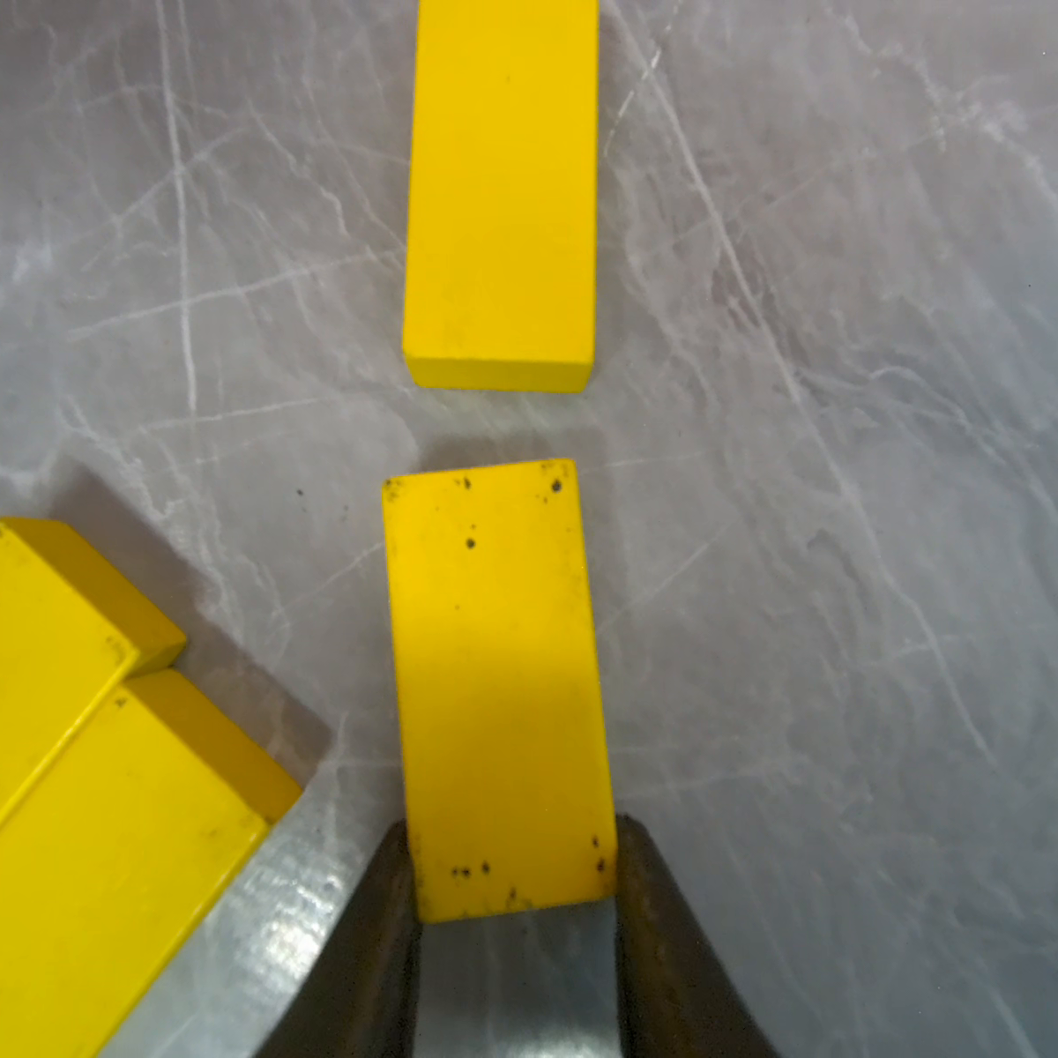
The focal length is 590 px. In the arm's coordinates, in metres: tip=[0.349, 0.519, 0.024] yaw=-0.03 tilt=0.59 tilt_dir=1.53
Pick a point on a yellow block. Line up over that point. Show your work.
Yellow block: pixel (497, 686)
Where the gripper would land: (524, 855)
Offset right in the image ≈ -0.004 m
Offset up in the image ≈ 0.026 m
Image right, in the arm's axes = (cos(yaw), sin(yaw)) = (cos(-0.03), sin(-0.03)) = (1.000, -0.030)
Image up, in the arm's axes = (-sin(yaw), cos(yaw)) = (0.030, 1.000)
Move = offset right × image right + offset up × image up = -0.004 × (1.000, -0.030) + 0.026 × (0.030, 1.000) = (-0.003, 0.026) m
New position = tip + move = (0.349, 0.519) + (-0.003, 0.026) = (0.346, 0.545) m
Length of the move = √((-0.003)² + 0.026²) = 0.026 m
Lined up already (within 0.02 m)? 0.026 ≥ 0.02, so no
